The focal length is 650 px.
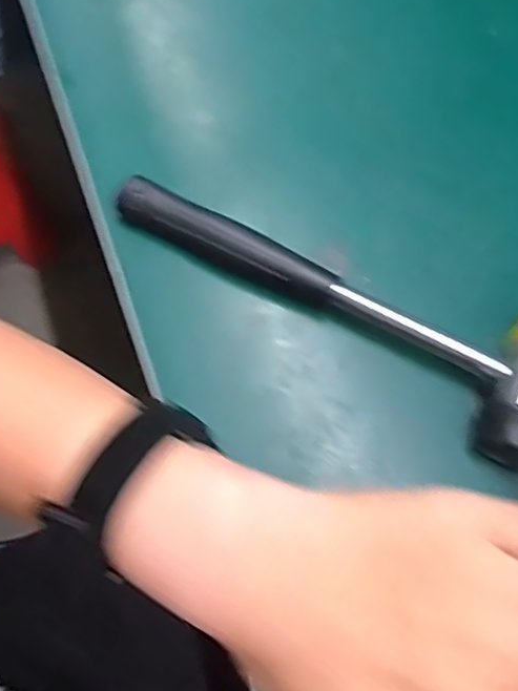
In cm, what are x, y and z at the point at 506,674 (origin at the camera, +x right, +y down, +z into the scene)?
(7.1, 9.5, 19.1)

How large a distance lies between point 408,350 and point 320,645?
0.18 meters

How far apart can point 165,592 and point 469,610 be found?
91 millimetres

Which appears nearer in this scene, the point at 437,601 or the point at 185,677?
the point at 437,601

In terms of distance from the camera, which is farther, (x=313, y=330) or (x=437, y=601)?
(x=313, y=330)

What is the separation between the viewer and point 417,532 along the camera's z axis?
20.8 cm

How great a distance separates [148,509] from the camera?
0.20m

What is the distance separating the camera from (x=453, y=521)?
210mm

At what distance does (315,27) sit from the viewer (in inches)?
17.79

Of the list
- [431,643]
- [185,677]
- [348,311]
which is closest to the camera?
[431,643]

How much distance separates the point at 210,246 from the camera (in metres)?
0.36

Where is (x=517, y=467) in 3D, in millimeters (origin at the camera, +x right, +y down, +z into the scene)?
(124, 59, 317)

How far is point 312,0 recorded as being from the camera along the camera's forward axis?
0.45m

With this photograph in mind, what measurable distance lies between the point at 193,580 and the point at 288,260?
19.8 centimetres

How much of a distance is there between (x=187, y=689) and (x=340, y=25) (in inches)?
18.08

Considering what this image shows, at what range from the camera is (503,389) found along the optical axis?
0.31 m

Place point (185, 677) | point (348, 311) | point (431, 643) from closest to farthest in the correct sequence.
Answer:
point (431, 643) < point (348, 311) < point (185, 677)

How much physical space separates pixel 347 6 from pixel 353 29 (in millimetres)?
18

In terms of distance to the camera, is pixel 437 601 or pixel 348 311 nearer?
pixel 437 601

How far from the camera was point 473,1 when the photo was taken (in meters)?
0.45

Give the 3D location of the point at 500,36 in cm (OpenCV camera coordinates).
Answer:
(16.2, -20.9, 43.9)

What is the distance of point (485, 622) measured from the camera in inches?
7.67

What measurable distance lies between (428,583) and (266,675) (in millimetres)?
57
